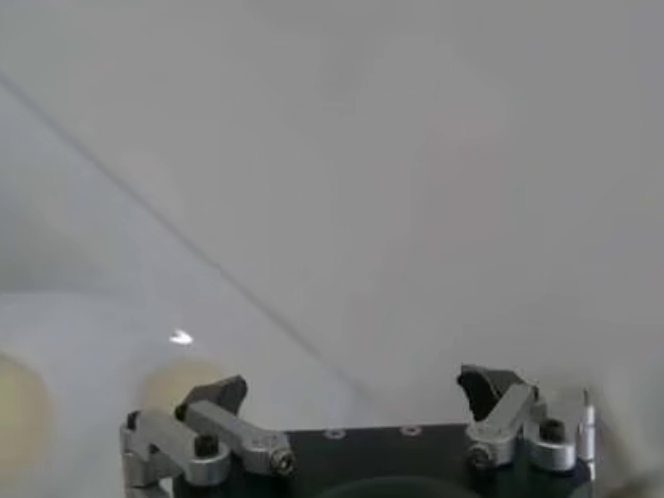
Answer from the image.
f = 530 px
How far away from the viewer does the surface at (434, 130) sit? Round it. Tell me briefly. Seen from the camera, the surface at (434, 130) lies at a depth of 22 in.
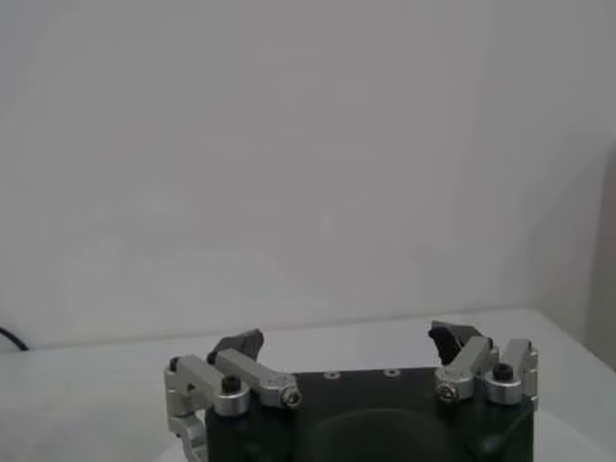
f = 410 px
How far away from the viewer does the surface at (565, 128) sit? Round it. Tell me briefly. Seen from the camera, the surface at (565, 128) lies at a depth of 19 in.
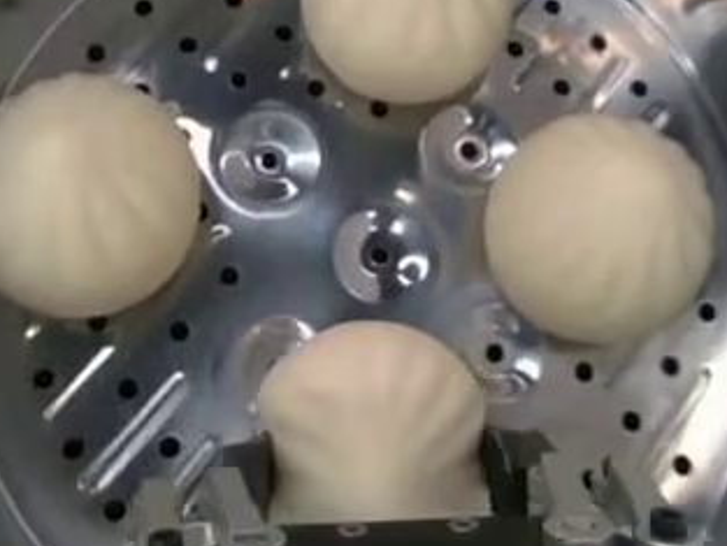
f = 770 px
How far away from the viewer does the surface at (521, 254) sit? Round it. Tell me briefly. Seen from the camera, the surface at (521, 254) lies at a depth of 10 in.
